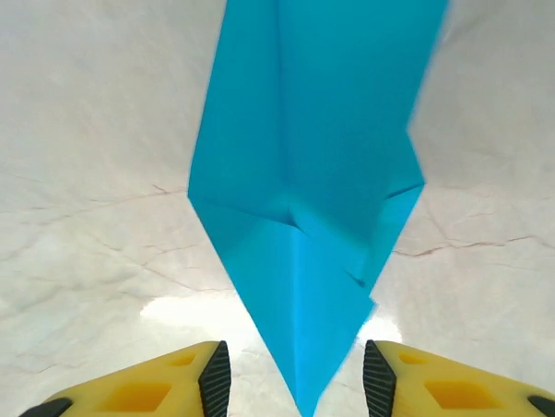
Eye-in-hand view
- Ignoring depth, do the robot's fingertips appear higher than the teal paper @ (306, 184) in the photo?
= No.
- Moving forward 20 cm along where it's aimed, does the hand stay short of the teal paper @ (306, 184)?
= No.
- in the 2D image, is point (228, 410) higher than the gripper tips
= No.
